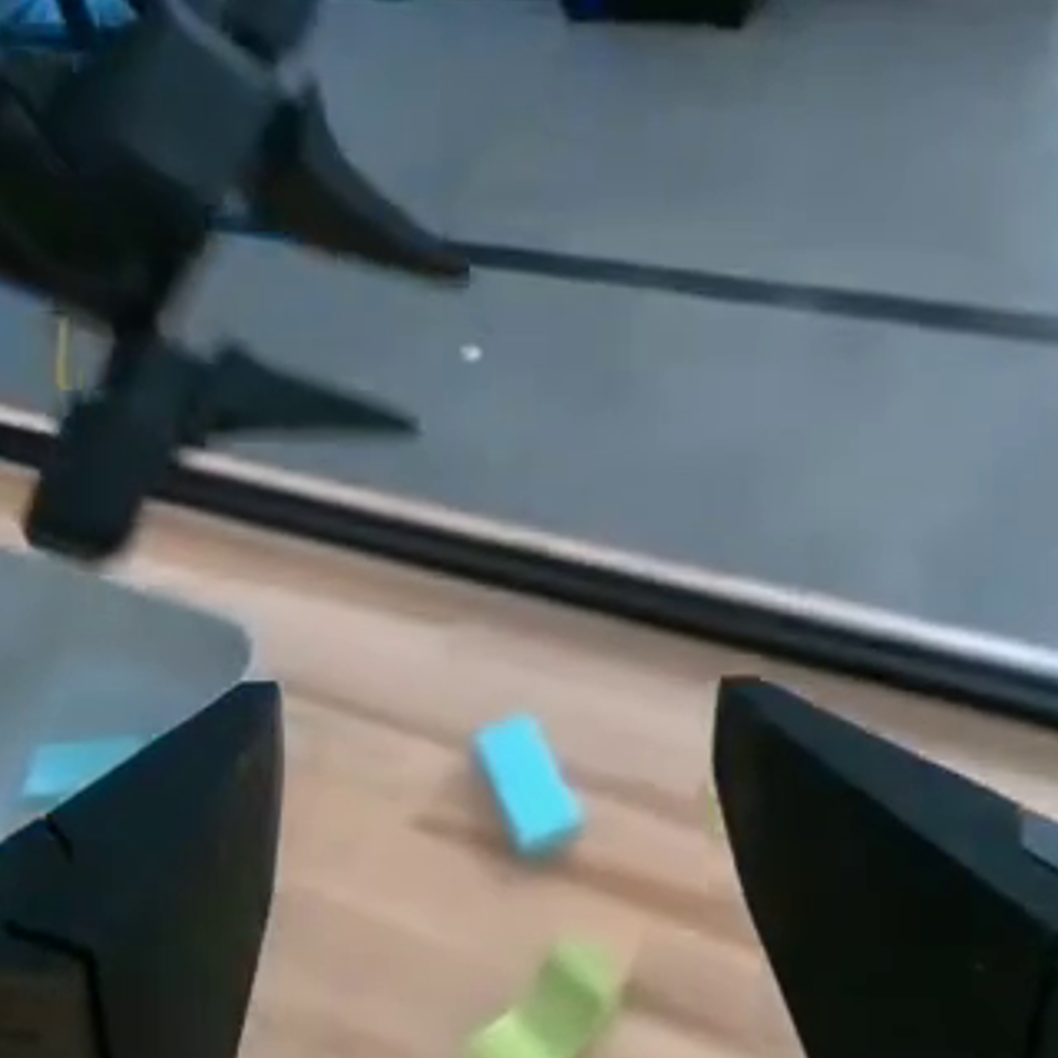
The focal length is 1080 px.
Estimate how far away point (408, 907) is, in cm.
48.3
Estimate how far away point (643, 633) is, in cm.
55.2
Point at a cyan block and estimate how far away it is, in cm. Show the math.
Position in the image: (540, 811)
Opposite edges: (505, 723), (557, 852)
Size in pixels = √((557 − 505)² + (852 − 723)²) = 139 px
Real size ≈ 6.4 cm
Distance = focal length × real size ÷ size in pixels = 1080 × 6.4 ÷ 139 = 49.7 cm
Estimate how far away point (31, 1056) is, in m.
0.05
